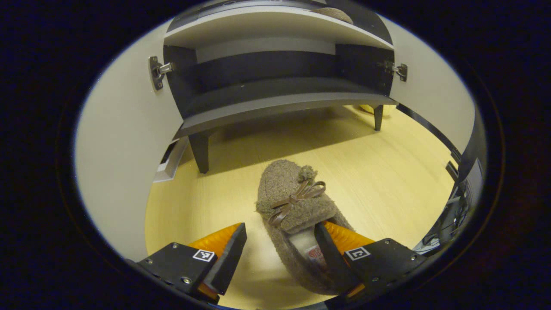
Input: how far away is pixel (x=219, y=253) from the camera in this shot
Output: 67 mm.
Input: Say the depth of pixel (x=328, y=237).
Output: 88 mm.
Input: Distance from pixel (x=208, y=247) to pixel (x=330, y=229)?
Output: 104 mm.
